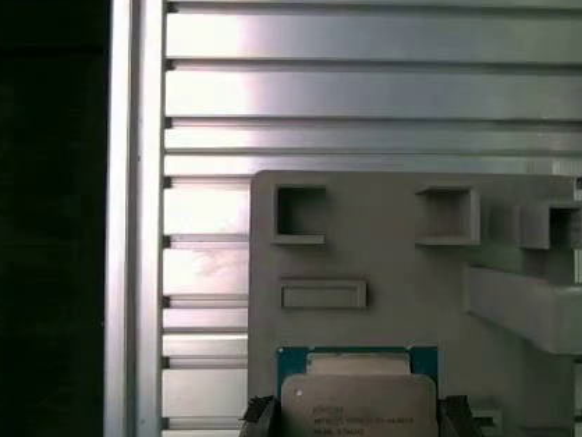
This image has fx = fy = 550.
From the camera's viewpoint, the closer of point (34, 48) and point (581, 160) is point (581, 160).
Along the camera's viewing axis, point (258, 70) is 37.3 centimetres out.
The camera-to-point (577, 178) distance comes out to 36.8 centimetres.
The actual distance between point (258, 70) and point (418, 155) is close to 12.3 centimetres.
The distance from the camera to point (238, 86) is 37.3 centimetres.
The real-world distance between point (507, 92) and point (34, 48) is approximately 112.2 centimetres.
